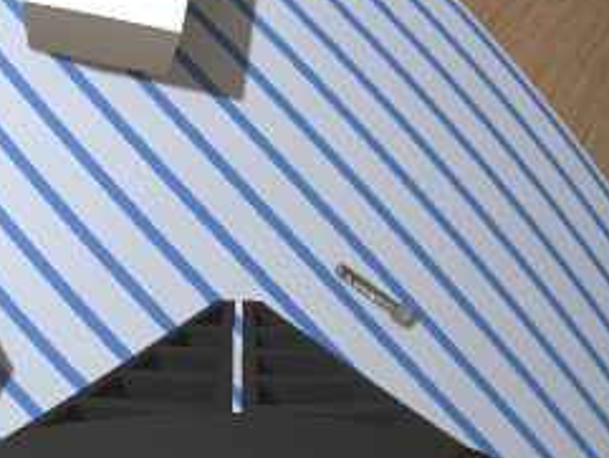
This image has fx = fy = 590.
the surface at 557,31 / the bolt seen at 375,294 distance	126.7 cm.
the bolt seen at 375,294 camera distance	34.0 cm.
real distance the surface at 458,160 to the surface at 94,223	23.7 cm.
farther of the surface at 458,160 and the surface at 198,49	The surface at 458,160.
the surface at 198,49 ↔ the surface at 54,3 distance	10.1 cm.
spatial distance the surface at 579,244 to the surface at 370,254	18.2 cm.
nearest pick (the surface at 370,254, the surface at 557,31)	The surface at 370,254.
